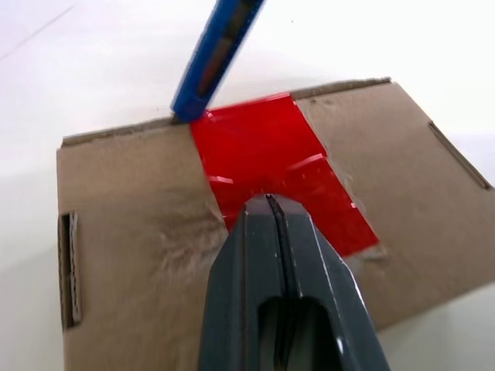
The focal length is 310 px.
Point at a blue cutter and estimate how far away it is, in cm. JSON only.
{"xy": [233, 17], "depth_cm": 9.7}
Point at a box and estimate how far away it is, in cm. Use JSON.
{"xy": [143, 232], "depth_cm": 9.3}
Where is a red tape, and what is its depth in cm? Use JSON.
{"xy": [258, 146], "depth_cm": 12.0}
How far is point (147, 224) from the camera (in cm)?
9.5
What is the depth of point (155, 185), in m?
0.104
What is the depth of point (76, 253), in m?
0.089
